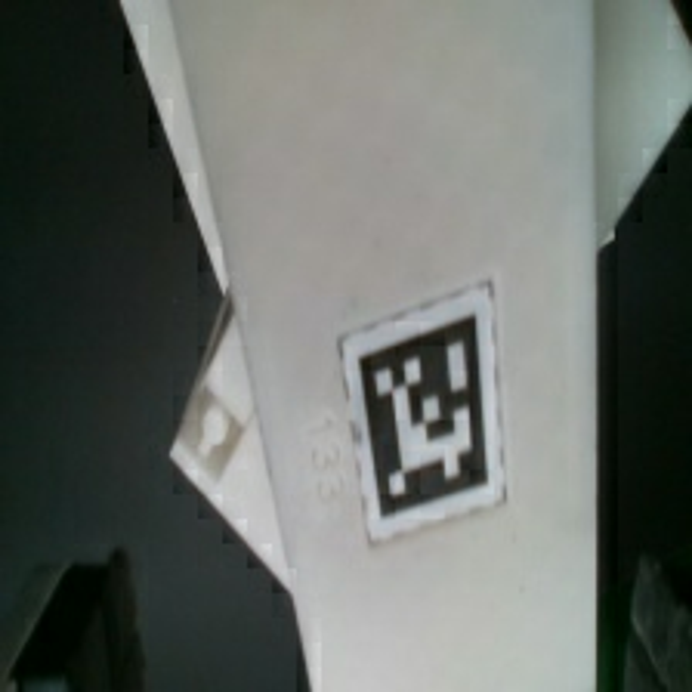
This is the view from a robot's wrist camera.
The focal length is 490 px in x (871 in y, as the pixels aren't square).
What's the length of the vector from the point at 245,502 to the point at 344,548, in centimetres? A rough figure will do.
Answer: The distance is about 5cm.
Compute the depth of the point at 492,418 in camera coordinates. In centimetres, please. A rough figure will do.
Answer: That's 8cm.
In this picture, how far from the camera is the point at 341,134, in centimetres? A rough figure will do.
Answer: Maybe 7cm.
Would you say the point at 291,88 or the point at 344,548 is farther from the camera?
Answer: the point at 344,548
